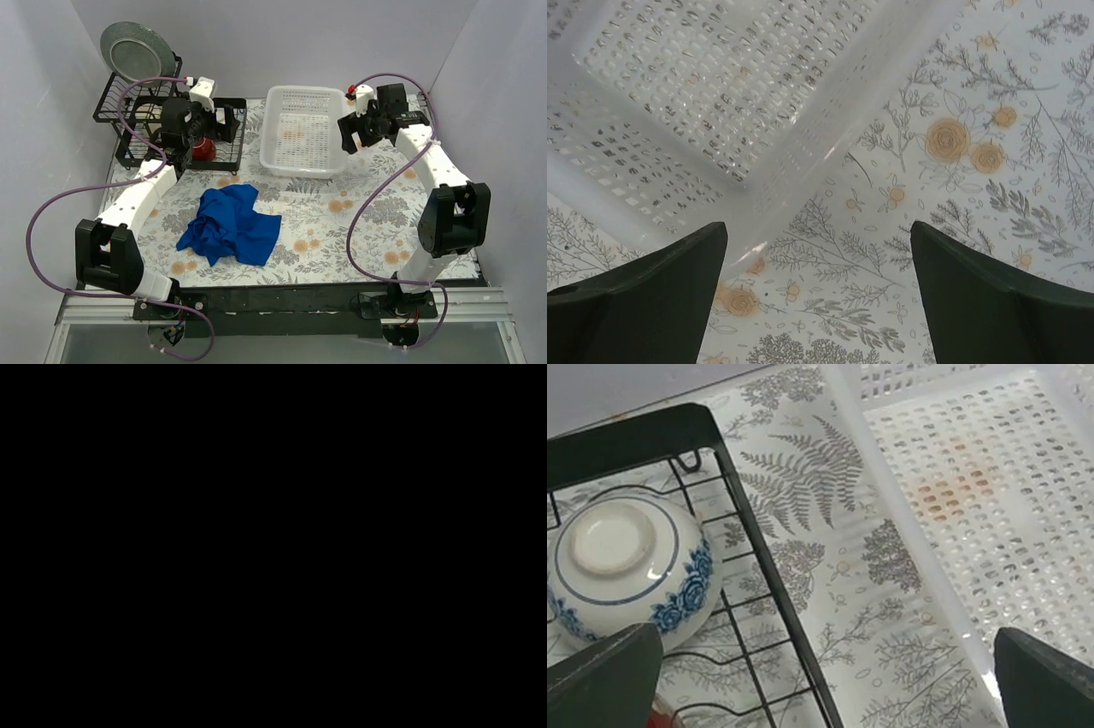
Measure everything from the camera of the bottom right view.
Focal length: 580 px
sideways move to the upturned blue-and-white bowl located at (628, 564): left: 11.8 cm
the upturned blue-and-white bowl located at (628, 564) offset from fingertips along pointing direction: 13.4 cm
